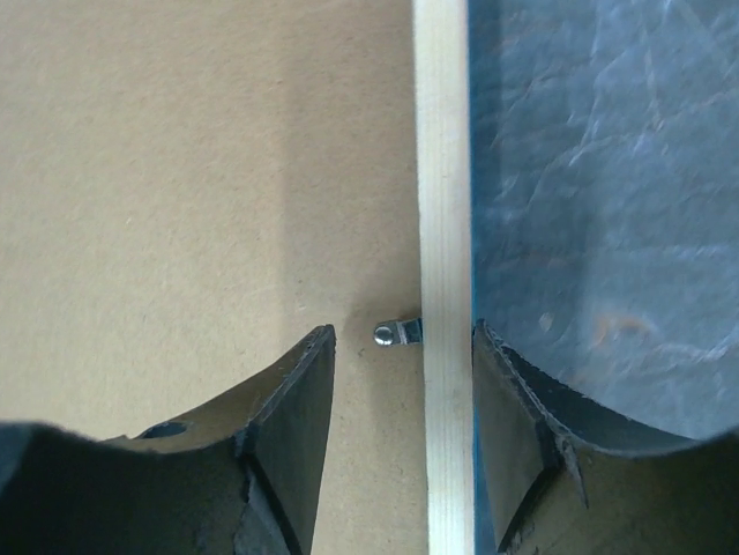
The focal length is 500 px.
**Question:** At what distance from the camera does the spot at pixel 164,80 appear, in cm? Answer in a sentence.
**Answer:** The depth of the spot at pixel 164,80 is 17.5 centimeters.

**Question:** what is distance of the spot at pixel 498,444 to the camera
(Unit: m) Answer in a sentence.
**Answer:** The z-distance from the camera to the spot at pixel 498,444 is 0.097 meters.

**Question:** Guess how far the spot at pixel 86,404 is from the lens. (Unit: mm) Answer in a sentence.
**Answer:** The distance from the camera to the spot at pixel 86,404 is 202 millimeters.

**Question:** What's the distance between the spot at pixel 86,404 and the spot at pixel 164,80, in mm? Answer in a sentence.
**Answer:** Measured in 3D, the distance from the spot at pixel 86,404 to the spot at pixel 164,80 is 126 millimeters.

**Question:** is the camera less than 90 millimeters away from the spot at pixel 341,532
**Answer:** No

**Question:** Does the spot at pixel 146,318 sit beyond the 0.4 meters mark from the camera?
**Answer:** No

